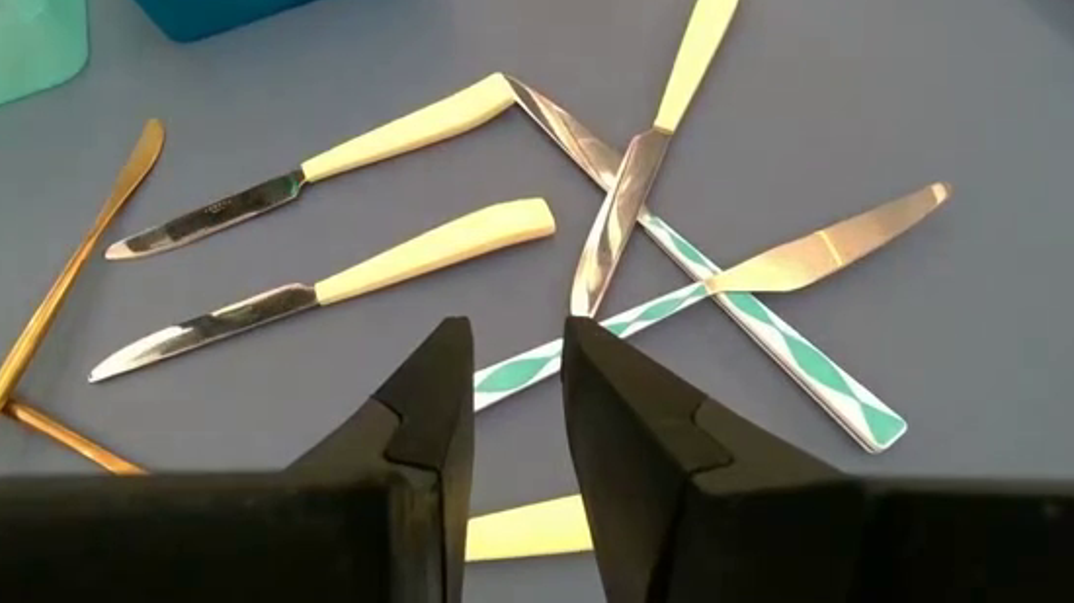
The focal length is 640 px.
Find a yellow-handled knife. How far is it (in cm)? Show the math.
Pixel: (323, 289)
Edges: (116, 352), (550, 210)
Apparent size = √((550 - 116)² + (352 - 210)²) = 457 px
Real size ≈ 20.5 cm
Depth = focal length · real size / apparent size = 640 · 20.5 / 457 = 28.7 cm
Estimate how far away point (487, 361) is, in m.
0.261
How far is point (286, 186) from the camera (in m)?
0.314
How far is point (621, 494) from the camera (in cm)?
7.8
